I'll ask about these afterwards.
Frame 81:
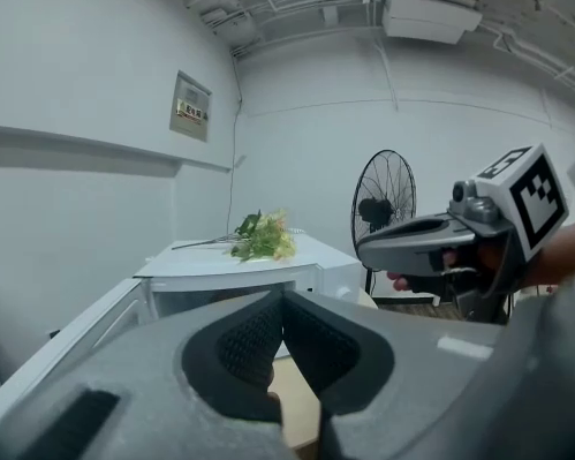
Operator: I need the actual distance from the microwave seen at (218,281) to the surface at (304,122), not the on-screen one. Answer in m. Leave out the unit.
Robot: 1.78
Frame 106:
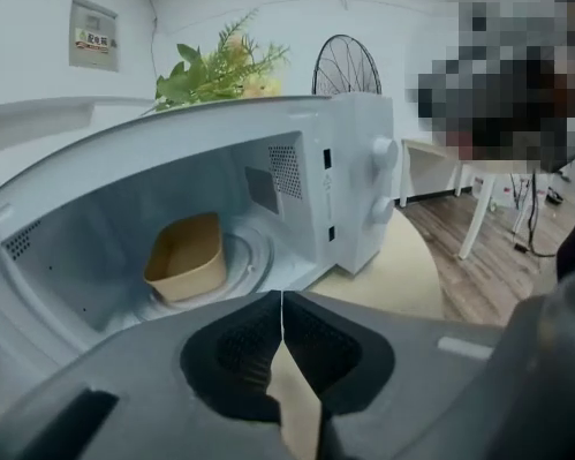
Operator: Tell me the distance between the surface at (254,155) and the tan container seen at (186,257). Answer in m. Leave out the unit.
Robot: 0.21
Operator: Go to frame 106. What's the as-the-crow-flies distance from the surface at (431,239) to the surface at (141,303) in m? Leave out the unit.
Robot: 1.83
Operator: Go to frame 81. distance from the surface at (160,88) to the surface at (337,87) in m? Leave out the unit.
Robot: 1.64
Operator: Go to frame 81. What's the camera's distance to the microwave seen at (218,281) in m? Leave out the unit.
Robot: 0.31
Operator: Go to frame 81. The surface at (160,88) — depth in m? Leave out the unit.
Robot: 0.83
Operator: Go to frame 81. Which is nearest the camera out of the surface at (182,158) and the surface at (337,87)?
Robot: surface at (182,158)
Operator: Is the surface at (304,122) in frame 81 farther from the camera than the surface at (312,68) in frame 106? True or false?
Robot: True
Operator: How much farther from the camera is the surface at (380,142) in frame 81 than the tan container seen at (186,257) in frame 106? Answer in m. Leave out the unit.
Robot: 1.15
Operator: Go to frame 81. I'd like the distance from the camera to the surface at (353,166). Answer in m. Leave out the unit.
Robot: 1.54
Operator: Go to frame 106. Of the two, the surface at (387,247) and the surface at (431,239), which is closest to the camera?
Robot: surface at (387,247)
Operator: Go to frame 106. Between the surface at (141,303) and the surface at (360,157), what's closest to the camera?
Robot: surface at (360,157)
